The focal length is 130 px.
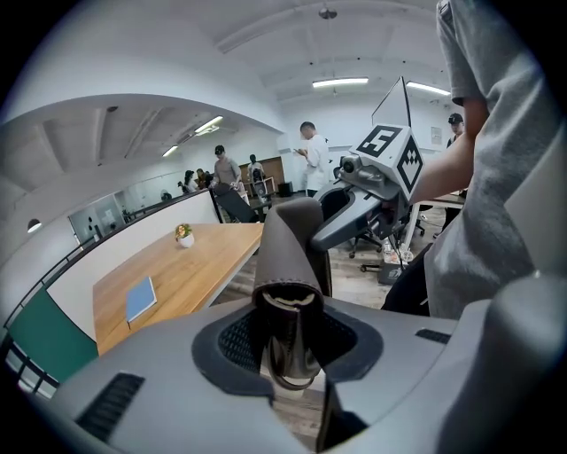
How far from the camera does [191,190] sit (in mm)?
2934

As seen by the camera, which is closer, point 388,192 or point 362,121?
point 388,192

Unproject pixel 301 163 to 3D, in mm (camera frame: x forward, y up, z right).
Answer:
(4276, 2157, 615)

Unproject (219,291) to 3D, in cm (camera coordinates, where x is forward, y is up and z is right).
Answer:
(44.9, -24.4, -24.3)

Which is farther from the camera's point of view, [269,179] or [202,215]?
[269,179]

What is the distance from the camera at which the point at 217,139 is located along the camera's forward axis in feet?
15.456

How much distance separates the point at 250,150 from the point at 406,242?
17.473ft

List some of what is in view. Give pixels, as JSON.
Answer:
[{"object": "brown strap", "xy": [286, 281]}]

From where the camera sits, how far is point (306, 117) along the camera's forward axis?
3436mm

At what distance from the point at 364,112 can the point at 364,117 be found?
6.42 inches

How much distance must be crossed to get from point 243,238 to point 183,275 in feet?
1.125

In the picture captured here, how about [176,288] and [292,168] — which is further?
[292,168]

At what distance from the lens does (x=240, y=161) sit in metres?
4.875

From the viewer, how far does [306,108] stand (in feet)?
10.756

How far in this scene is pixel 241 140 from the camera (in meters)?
4.539

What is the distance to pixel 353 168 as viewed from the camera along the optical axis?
0.162 metres

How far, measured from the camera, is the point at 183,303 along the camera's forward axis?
350 millimetres

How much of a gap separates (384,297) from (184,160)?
848.0cm
